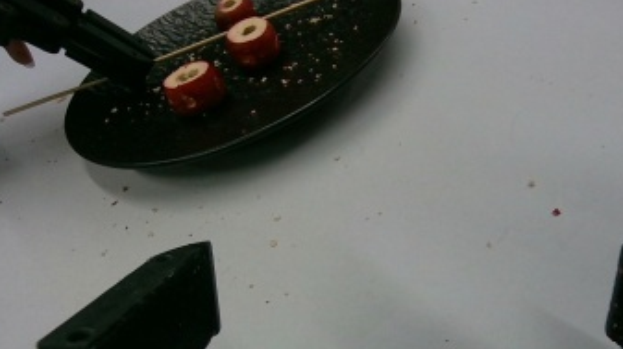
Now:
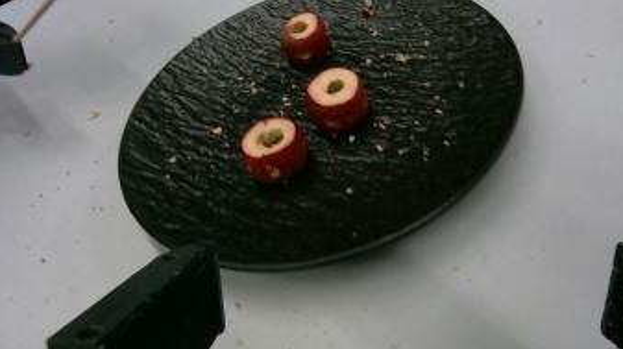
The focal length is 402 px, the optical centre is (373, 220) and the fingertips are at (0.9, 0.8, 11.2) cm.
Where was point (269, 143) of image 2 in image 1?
[186, 77]
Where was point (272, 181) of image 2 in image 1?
[190, 113]
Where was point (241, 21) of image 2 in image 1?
[186, 10]
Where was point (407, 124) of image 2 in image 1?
[309, 63]
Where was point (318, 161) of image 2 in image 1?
[235, 97]
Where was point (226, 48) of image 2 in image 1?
[172, 32]
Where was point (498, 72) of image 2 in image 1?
[383, 14]
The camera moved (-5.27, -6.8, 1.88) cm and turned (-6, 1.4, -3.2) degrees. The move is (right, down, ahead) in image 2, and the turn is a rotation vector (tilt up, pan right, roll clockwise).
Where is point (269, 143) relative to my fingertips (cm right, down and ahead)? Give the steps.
Match in image 1: (186, 77)
Lens distortion: small
Corrected for the turn = (186, 77) rotated by (6, -1.4, 3.2) degrees = (175, 14)
Disparity in y = 14 - 143 = -129 px
Pixels from centre = 14 - 220 = -206 px
Depth = (focal length * move down - pixels from centre * move ahead) / disparity = (402 * (-6.8) - (-206) * 1.88) / (-129) = (-2733.6 - (-387.28)) / (-129) = -2346.32 / (-129) = 18.2 cm
Right of the camera = (x - centre x) * depth / focal length = (269 - 373) * 18.2 / 402 = -4.7 cm
Down from the camera = (y - centre y) * depth / focal length = (143 - 220) * 18.2 / 402 = -3.5 cm
Offset = (right, down, depth) - fingertips = (-4.7, -3.5, 18.2) - (0.9, 0.8, 11.2) = (-5.6, -4.3, 7.0) cm
If I closed now, would that point be between the fingertips? no
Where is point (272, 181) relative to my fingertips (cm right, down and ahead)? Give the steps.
Match in image 1: (190, 113)
Lens distortion: small
Corrected for the turn = (190, 113) rotated by (6, -1.4, 3.2) degrees = (179, 54)
Disparity in y = 54 - 181 = -127 px
Pixels from centre = 54 - 220 = -166 px
Depth = (focal length * move down - pixels from centre * move ahead) / disparity = (402 * (-6.8) - (-166) * 1.88) / (-127) = (-2733.6 - (-312.08)) / (-127) = -2421.52 / (-127) = 19.1 cm
Right of the camera = (x - centre x) * depth / focal length = (272 - 373) * 19.1 / 402 = -4.8 cm
Down from the camera = (y - centre y) * depth / focal length = (181 - 220) * 19.1 / 402 = -1.9 cm
Offset = (right, down, depth) - fingertips = (-4.8, -1.9, 19.1) - (0.9, 0.8, 11.2) = (-5.7, -2.7, 7.9) cm
If I closed now, would that point be between the fingertips? no
